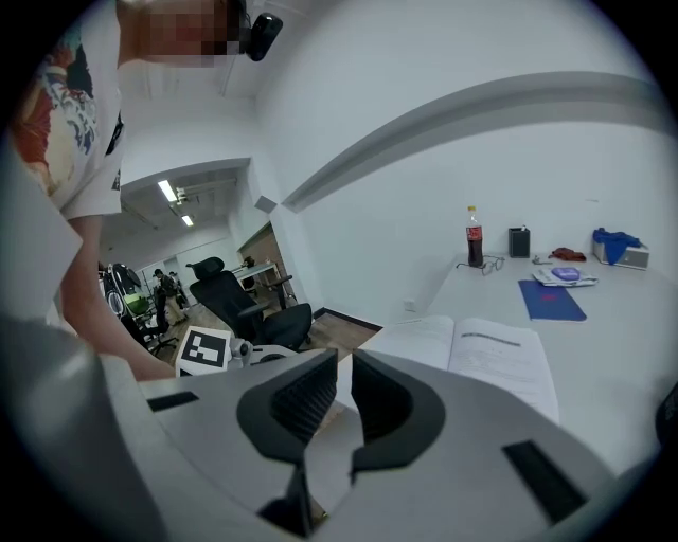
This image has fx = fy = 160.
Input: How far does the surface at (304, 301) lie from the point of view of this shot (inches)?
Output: 81.9 inches
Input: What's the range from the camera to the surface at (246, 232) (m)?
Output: 3.676 meters
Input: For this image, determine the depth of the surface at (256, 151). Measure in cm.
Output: 148.2 centimeters
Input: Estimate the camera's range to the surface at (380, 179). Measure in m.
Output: 0.948 meters
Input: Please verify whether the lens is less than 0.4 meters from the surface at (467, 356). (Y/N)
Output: Y
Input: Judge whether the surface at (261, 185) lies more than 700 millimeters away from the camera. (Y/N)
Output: Y
